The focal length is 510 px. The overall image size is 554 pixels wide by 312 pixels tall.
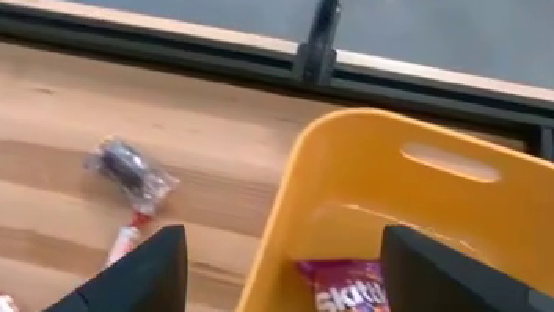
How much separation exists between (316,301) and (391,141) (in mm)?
92

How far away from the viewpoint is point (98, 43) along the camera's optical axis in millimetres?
336

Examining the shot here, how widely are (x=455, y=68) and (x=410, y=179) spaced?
1241 millimetres

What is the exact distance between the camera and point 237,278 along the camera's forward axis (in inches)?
11.18

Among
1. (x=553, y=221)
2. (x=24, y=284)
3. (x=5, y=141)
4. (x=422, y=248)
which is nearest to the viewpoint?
(x=422, y=248)

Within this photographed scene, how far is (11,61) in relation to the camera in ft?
1.107

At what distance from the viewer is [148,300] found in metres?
0.074

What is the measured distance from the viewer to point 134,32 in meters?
0.341

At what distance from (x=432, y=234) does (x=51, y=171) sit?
230 mm

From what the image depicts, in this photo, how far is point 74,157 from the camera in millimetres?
310

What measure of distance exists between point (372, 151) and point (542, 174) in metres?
0.077

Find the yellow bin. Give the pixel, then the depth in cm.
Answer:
(438, 212), 28.7 cm

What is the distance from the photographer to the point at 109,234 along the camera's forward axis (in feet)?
0.952

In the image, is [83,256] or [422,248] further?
[83,256]

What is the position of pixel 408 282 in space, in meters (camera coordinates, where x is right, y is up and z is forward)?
(0.024, -0.023, 0.094)

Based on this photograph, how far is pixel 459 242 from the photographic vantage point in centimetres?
29.3

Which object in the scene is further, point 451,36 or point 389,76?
point 451,36

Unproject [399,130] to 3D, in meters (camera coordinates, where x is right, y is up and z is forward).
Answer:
(0.058, 0.012, 0.249)
